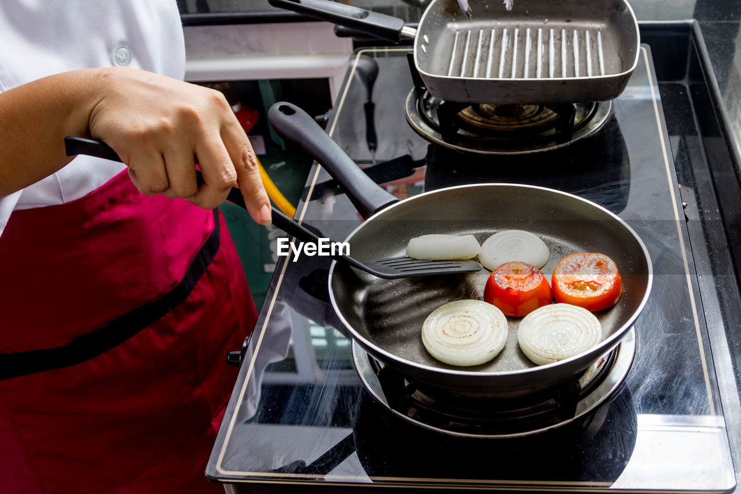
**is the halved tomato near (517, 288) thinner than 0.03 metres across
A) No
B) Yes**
A

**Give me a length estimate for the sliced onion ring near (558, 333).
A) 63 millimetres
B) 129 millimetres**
A

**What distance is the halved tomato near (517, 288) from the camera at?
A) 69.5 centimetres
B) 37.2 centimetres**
A

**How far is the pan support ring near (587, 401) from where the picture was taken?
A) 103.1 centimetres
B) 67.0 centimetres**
B

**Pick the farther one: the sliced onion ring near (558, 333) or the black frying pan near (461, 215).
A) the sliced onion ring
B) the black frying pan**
B

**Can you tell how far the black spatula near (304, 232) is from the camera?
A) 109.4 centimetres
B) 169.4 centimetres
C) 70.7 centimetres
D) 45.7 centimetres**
C

